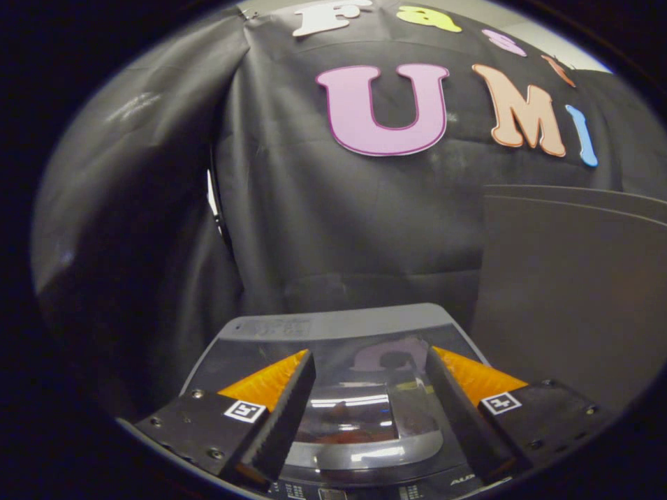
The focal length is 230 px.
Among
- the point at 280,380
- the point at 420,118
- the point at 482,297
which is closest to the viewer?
the point at 280,380

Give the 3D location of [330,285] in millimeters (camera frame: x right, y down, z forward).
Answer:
(-10, 96, 539)

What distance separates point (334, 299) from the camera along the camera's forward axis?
0.55 meters

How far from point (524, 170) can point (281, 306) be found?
2.380 ft

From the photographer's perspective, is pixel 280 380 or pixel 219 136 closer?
pixel 280 380

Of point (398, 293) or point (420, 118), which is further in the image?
point (398, 293)

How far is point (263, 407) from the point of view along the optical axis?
0.227ft

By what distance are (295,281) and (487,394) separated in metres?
0.50

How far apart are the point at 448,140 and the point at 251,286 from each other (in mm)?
596

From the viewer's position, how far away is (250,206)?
475 millimetres

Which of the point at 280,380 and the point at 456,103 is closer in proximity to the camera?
the point at 280,380

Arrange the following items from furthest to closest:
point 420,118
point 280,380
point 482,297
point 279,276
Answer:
1. point 279,276
2. point 420,118
3. point 482,297
4. point 280,380

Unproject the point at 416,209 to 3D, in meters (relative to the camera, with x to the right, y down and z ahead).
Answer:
(0.175, -0.102, 0.460)

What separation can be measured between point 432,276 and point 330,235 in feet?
0.87

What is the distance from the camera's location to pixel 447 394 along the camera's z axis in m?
0.08

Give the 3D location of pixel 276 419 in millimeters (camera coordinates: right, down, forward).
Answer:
(-28, 78, 67)

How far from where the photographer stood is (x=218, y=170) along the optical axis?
47.1cm

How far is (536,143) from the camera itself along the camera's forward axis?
342 millimetres

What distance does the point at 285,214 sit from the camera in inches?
19.24

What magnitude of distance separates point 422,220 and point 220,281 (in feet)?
1.64

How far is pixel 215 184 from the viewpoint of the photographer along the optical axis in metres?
0.49

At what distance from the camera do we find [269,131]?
0.44 meters

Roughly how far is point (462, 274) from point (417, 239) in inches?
6.23
